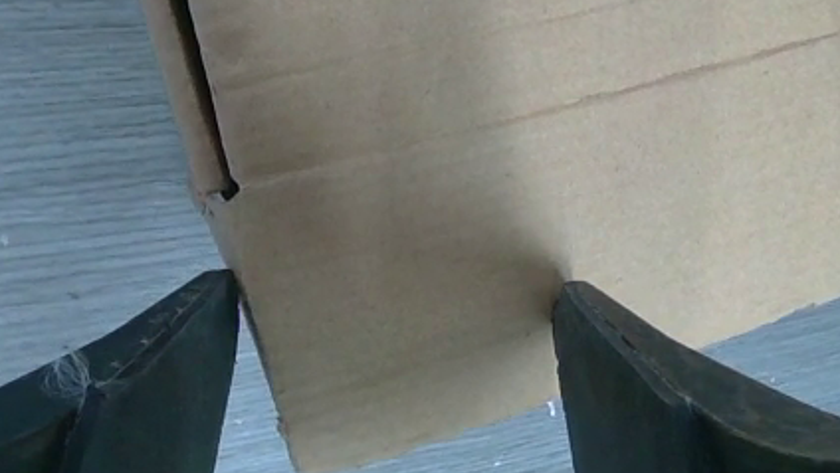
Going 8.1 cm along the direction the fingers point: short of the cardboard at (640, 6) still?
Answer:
No.
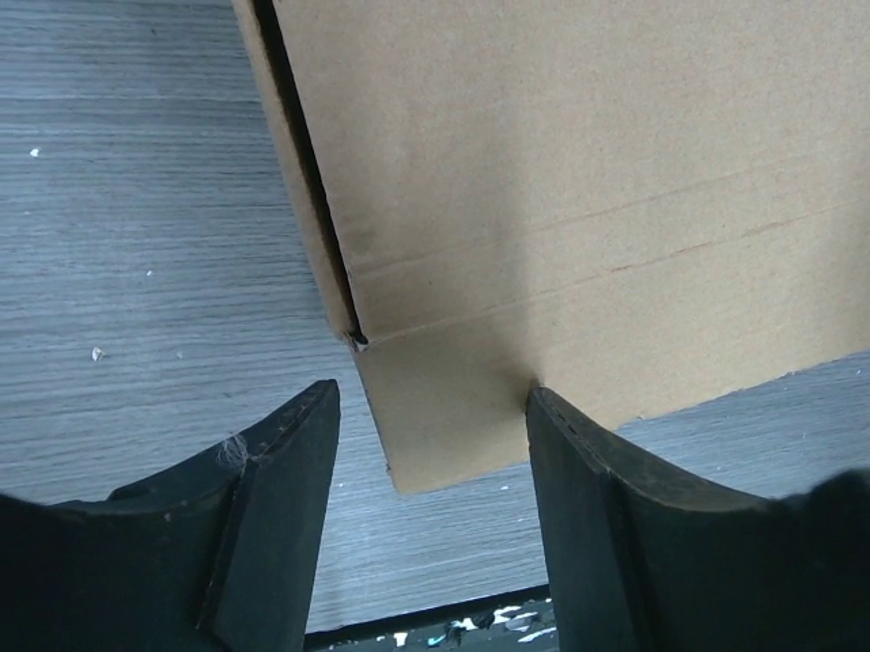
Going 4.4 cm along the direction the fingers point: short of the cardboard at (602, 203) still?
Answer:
No.
